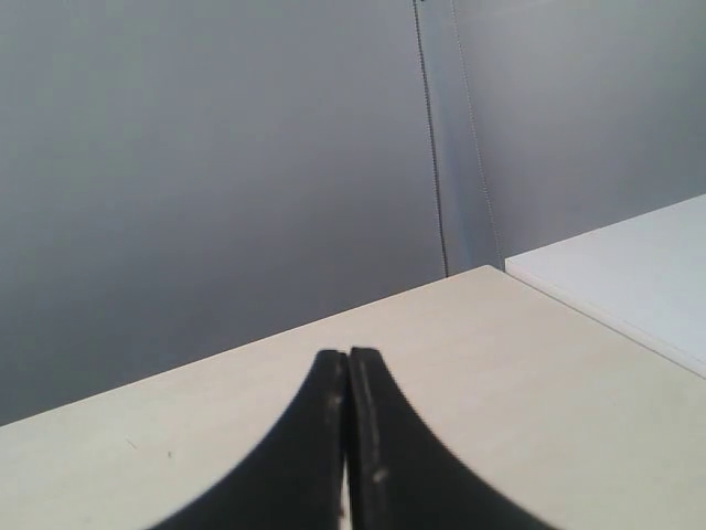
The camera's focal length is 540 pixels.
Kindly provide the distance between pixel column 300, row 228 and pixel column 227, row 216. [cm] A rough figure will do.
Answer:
~14 centimetres
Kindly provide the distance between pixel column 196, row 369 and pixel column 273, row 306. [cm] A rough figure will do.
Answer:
~38 centimetres
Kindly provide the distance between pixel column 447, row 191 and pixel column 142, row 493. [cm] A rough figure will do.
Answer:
~83 centimetres
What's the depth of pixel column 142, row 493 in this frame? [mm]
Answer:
~472 millimetres
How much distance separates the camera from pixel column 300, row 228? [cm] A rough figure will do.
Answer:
~103 centimetres
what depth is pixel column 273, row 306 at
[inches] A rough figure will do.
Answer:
~41 inches
